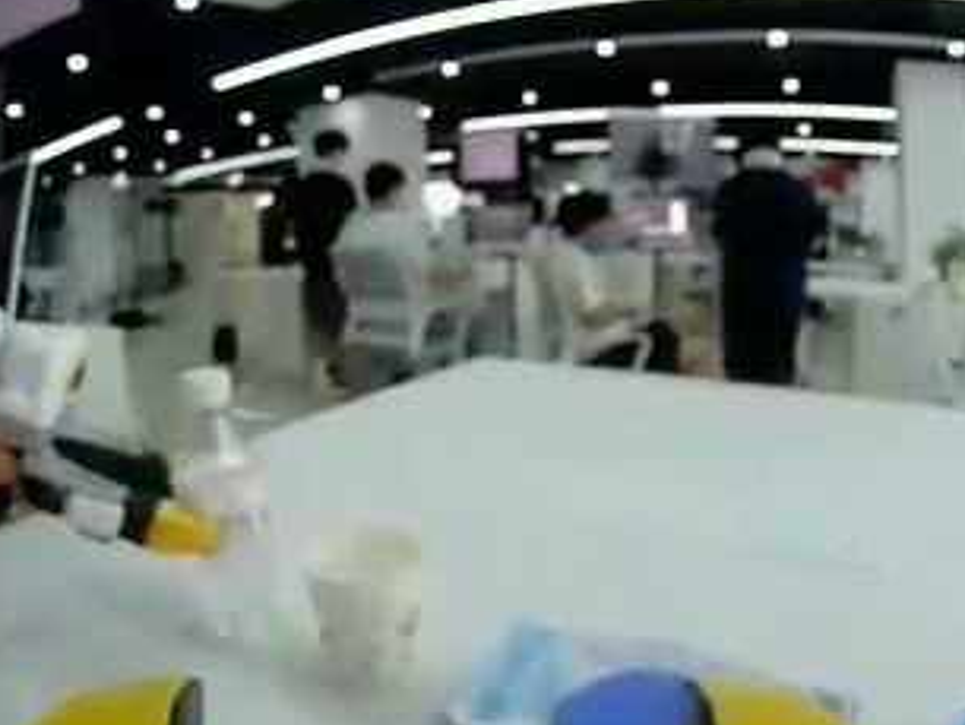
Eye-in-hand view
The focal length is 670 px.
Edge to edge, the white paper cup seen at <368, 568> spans 2 in.
